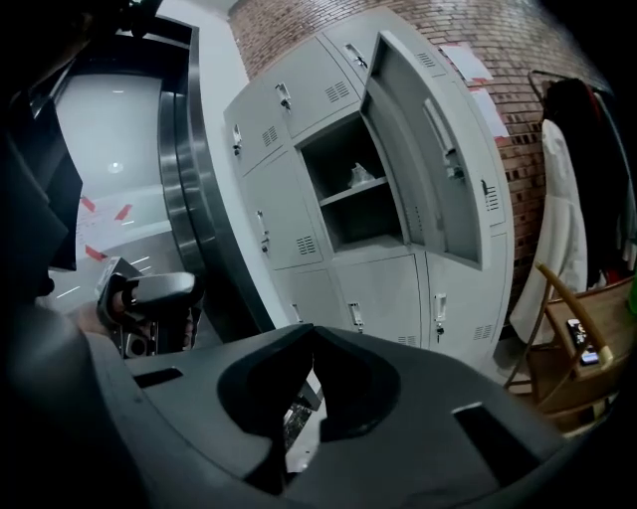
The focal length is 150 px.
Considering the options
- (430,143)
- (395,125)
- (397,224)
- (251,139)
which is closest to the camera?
(430,143)

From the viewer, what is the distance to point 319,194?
0.63 metres

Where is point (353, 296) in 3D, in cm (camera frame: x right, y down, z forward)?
(13.5, 16.0, 52.9)

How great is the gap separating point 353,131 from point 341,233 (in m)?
0.46

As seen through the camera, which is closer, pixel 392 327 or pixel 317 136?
pixel 317 136

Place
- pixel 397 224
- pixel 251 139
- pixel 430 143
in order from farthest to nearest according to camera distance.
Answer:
pixel 397 224, pixel 251 139, pixel 430 143

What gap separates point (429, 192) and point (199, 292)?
39.5 centimetres

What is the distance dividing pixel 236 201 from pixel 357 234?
67.3 centimetres

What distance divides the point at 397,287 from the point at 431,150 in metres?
0.39

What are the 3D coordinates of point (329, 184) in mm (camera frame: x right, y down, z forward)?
(71, -371, 764)

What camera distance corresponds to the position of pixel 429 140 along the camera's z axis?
0.593ft

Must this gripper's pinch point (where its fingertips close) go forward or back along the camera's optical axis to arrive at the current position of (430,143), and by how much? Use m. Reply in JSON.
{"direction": "forward", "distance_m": 0.076}

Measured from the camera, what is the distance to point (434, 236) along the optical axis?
10.10 inches

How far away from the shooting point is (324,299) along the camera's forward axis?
1.949 ft

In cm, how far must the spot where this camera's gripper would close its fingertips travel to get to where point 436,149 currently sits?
30.6

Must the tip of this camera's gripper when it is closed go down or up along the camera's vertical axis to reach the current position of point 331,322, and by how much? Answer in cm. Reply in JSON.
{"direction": "down", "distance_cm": 24.9}

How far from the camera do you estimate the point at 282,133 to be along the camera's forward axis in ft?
1.51

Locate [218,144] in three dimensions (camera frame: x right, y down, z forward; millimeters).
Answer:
(-493, -546, 575)

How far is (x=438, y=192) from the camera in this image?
8.59 inches

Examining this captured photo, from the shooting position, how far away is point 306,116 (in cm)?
40.7

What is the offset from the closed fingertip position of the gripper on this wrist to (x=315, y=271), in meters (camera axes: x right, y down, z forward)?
(0.000, 0.019, 0.468)

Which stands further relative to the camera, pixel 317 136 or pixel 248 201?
pixel 248 201

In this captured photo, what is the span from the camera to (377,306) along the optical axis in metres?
0.50

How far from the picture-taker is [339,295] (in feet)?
1.82

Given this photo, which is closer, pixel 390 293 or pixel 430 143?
pixel 430 143

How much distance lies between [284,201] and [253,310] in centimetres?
46.8

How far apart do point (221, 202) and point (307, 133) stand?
0.43 meters
